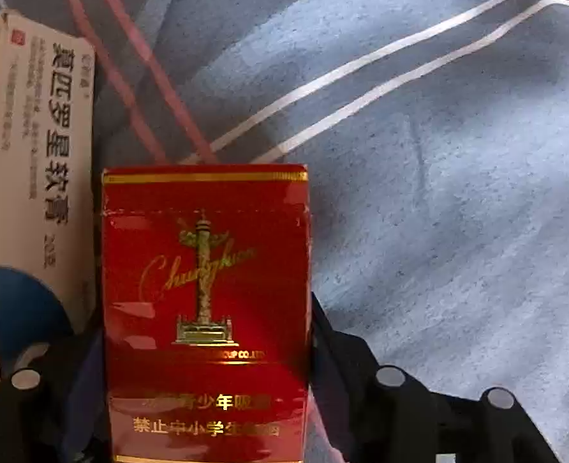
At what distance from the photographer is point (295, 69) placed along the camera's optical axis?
127 mm

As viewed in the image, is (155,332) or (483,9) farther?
(483,9)

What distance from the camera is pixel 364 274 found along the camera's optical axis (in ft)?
0.41

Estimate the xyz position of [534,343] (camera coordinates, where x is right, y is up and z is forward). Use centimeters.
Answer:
(9.7, -4.3, 12.4)

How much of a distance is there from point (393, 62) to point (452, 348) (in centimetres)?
10.0

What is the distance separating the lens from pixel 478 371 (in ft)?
0.40

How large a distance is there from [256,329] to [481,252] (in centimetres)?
8.2

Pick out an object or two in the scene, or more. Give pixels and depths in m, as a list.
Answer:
- white box [13, 198]: 0.090 m
- red pack [207, 319]: 0.096 m
- blanket [440, 172]: 0.126 m

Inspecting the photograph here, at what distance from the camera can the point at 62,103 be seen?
10.8 centimetres

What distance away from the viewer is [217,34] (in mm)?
126

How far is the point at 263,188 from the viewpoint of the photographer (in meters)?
0.10

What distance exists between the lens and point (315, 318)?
0.10 m

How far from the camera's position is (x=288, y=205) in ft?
0.33

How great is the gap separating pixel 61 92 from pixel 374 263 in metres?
0.12

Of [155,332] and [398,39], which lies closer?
[155,332]

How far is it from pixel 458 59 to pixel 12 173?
0.15 m

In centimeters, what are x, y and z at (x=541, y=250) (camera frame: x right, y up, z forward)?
(9.8, -0.9, 12.6)
